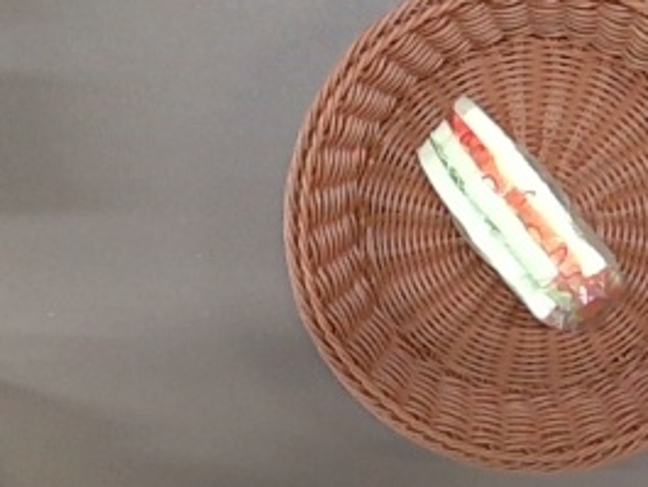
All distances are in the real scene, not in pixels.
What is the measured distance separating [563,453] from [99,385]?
0.313m

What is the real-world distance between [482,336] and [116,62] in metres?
0.282

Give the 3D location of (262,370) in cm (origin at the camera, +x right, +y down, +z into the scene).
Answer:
(-3.9, 8.5, 63.8)

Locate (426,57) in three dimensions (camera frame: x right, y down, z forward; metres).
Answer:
(0.061, -0.106, 0.565)

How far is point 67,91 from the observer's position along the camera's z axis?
636 mm

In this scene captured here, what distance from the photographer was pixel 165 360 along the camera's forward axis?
65.0 cm

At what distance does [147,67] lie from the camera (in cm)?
62.5

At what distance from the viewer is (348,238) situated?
59.3 cm

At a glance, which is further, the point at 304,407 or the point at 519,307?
the point at 304,407

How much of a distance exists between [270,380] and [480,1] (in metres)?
0.275

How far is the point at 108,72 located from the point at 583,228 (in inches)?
12.38

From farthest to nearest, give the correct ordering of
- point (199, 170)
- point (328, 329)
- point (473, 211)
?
point (199, 170), point (328, 329), point (473, 211)

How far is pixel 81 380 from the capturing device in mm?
661

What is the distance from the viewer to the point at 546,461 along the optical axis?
0.556m

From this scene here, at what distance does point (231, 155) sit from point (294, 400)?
0.163 meters

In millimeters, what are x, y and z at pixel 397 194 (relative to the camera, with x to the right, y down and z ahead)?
(46, -29, 593)

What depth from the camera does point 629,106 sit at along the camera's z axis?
0.559m

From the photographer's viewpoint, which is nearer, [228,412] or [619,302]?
[619,302]

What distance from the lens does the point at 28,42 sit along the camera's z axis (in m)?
0.636

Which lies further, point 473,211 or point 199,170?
point 199,170

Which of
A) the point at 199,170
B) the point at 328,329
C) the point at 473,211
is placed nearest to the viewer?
the point at 473,211

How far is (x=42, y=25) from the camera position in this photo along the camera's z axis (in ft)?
2.078

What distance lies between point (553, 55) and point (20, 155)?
339mm
